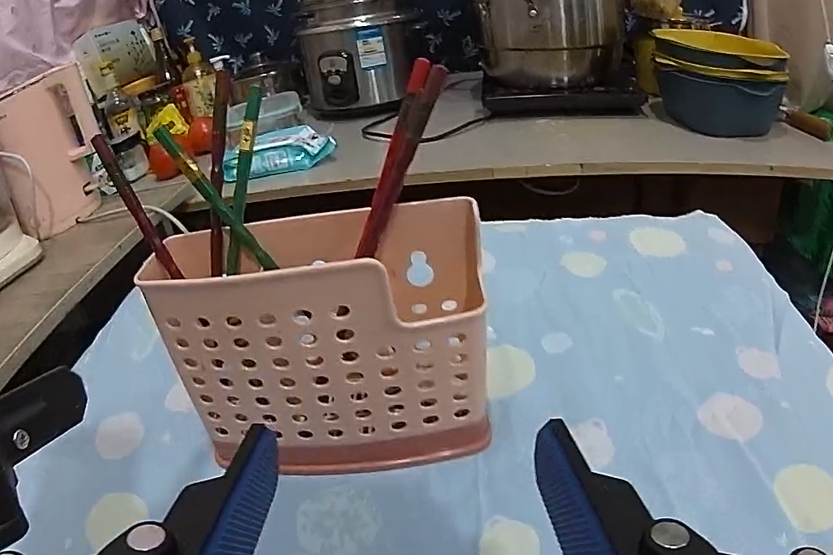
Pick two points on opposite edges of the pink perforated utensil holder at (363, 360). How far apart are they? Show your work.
Physical span ≈ 16.1 cm
Edge pixels: (303, 217), (332, 472)
Span in pixels = √((332 - 303)² + (472 - 217)²) = 257 px
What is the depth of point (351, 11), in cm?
83.9
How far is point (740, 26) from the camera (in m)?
0.82
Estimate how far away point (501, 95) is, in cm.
81.3
